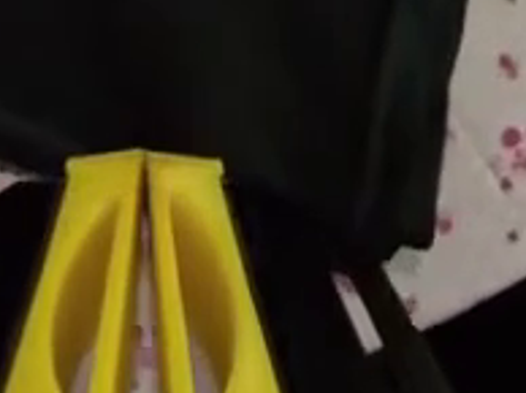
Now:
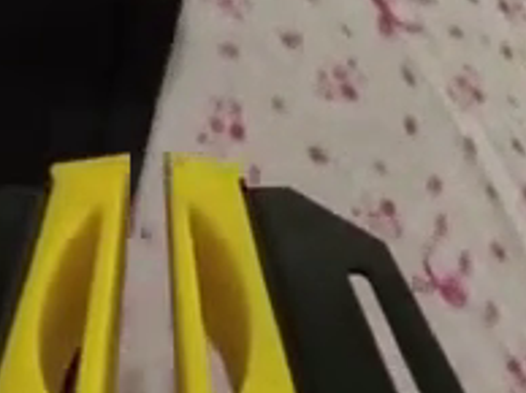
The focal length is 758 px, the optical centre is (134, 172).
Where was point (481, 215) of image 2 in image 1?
out of view
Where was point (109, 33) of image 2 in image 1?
out of view
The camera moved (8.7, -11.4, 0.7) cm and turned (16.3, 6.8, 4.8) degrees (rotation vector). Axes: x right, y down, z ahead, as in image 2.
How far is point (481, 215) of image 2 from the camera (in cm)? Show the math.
In image 1: out of view, so can't triangulate
Depth by eye ~ 25.3 cm
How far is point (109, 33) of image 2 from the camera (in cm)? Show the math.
In image 1: out of view, so can't triangulate
Depth by eye ~ 25.6 cm
